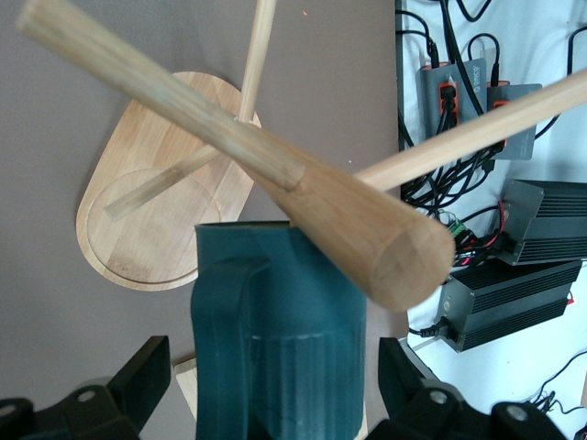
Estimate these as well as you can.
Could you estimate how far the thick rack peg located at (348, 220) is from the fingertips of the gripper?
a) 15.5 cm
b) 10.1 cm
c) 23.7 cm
b
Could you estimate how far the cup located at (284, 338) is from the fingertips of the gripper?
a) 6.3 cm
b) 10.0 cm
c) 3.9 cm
c
